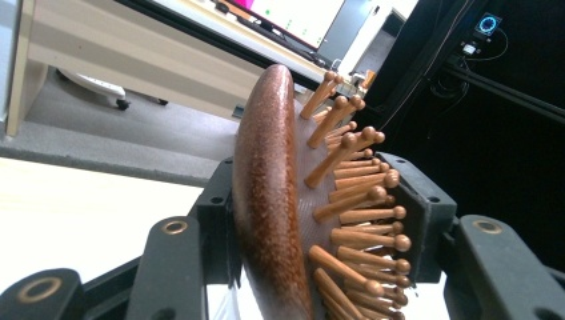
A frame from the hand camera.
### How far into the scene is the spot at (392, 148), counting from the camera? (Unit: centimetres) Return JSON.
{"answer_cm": 141.7}

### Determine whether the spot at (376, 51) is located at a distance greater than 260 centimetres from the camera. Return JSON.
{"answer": true}

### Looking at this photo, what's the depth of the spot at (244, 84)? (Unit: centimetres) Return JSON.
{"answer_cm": 133.9}

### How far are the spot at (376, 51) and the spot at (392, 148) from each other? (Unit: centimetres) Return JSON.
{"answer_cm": 407.9}

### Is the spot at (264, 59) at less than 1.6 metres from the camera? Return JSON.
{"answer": true}

